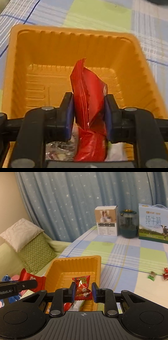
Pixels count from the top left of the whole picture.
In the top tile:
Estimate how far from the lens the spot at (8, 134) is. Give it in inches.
About 3.9in from the camera.

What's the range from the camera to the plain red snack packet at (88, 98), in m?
Roughly 0.139m from the viewpoint.

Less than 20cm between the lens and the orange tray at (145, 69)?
No

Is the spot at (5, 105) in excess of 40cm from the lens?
No

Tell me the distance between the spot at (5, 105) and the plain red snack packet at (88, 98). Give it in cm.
It comes to 15.3cm.

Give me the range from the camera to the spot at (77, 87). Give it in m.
About 0.144m.

